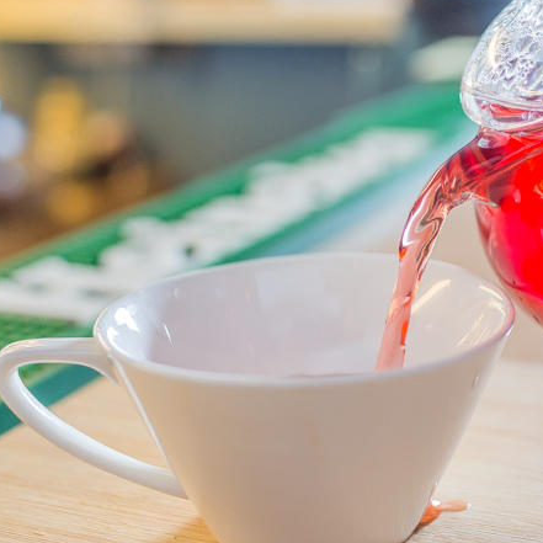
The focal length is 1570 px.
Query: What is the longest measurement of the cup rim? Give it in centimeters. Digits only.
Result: 9.1
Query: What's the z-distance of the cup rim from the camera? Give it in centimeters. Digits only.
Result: 33.7
